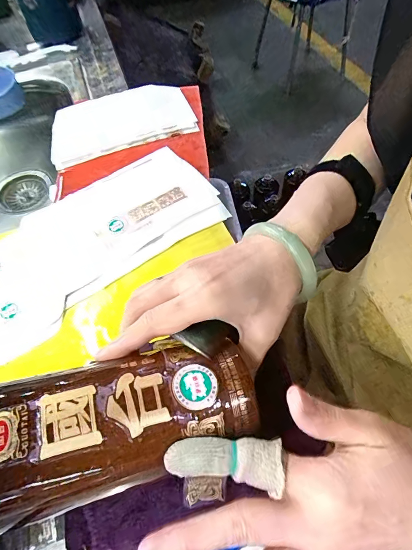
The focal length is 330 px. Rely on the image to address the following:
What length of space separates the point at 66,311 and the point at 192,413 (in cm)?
22.1

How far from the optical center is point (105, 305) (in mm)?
362

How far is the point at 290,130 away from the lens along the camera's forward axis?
1805mm

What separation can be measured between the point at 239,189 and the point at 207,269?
2.882ft

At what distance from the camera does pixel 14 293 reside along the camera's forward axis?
377 mm

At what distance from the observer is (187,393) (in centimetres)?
20.1

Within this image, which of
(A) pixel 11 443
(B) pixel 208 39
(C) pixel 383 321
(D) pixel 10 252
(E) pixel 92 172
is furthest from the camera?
(B) pixel 208 39

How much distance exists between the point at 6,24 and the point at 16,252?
72.5 centimetres

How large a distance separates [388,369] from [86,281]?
322 mm

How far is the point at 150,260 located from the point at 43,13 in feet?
2.281

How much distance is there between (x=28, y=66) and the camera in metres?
0.699

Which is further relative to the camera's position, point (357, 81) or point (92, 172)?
point (357, 81)

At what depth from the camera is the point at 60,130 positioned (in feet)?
1.937

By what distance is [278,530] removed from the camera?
176mm

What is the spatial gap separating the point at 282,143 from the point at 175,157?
1463 mm

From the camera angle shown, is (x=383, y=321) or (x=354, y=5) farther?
(x=354, y=5)

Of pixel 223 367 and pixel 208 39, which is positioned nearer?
pixel 223 367

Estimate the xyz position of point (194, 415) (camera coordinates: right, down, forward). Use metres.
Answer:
(-0.006, 0.083, 0.198)

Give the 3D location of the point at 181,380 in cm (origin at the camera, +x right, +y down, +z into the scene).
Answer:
(-1.5, 6.5, 20.5)

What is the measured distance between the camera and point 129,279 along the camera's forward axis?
1.231 feet

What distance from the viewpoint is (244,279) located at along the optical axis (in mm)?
229

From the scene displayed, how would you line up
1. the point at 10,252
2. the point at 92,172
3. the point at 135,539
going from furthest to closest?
the point at 92,172 > the point at 10,252 > the point at 135,539

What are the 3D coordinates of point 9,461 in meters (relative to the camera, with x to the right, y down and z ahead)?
(-0.098, 0.094, 0.171)
